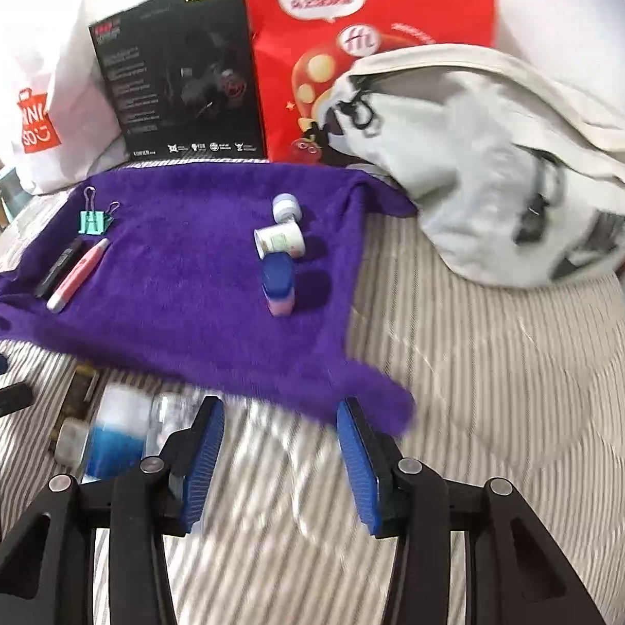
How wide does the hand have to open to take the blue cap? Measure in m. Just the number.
0.020
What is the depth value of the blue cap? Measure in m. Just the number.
0.198
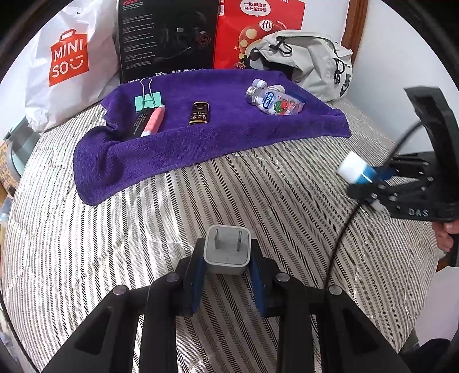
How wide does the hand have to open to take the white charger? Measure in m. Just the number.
0.027
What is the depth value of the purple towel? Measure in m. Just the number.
0.127
